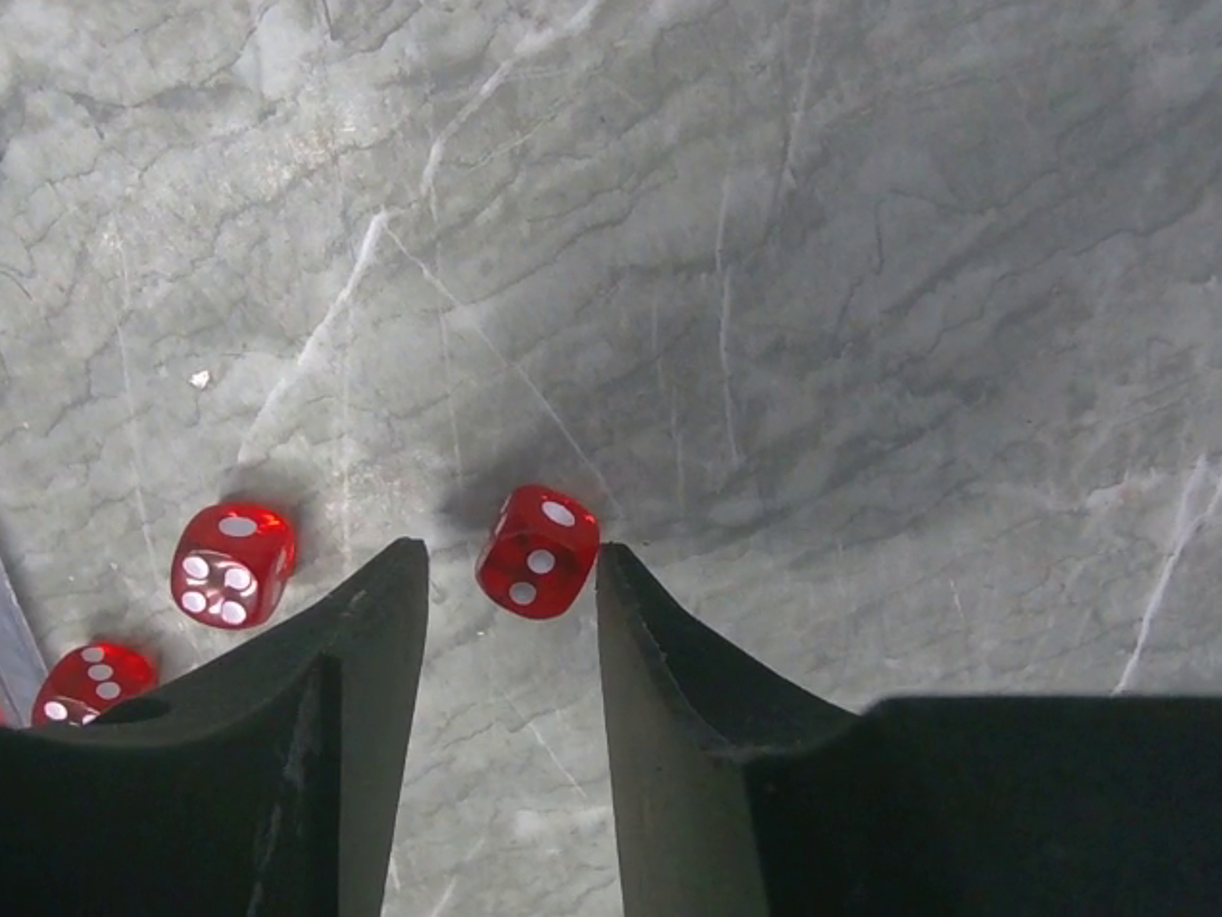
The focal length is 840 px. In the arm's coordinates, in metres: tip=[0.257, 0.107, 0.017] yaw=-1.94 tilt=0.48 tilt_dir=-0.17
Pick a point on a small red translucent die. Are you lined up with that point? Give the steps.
Small red translucent die: pixel (102, 675)
Going straight down, the gripper lands at: (507, 556)
Offset right in the picture ~ -0.084 m
Offset up in the picture ~ -0.032 m
Picture right, in the arm's axes = (cos(yaw), sin(yaw)) = (cos(-1.94), sin(-1.94)) = (-0.361, -0.933)
Picture up, in the arm's axes = (-sin(yaw), cos(yaw)) = (0.933, -0.361)
Move = offset right * picture right + offset up * picture up = -0.084 * (-0.361, -0.933) + (-0.032) * (0.933, -0.361) = (0.000, 0.090) m
Goal = tip + move = (0.257, 0.107) + (0.000, 0.090) = (0.257, 0.197) m
Distance to move = sqrt(0.000**2 + 0.090**2) = 0.090 m
Lined up (within 0.02 m)? 0.090 >= 0.02, so no
